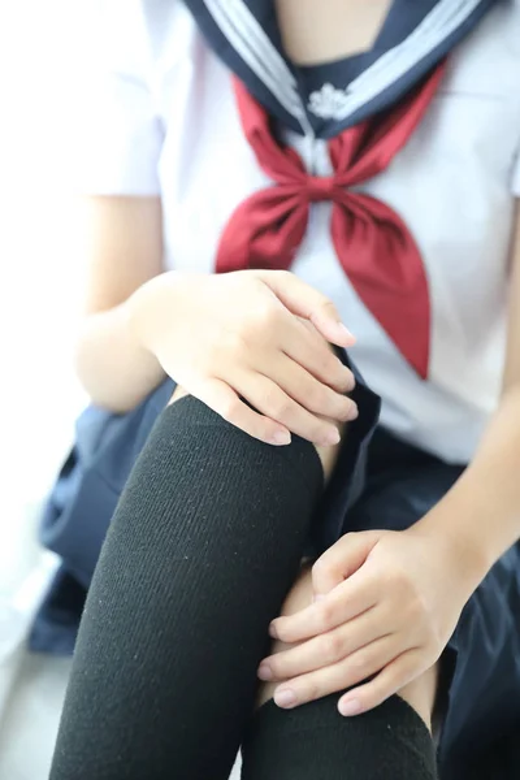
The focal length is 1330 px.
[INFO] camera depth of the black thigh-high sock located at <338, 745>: 86.5 cm
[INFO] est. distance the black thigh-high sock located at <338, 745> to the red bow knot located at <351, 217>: 42.4 cm
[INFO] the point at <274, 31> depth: 105.7 cm
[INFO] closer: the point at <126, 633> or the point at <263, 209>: The point at <126, 633>
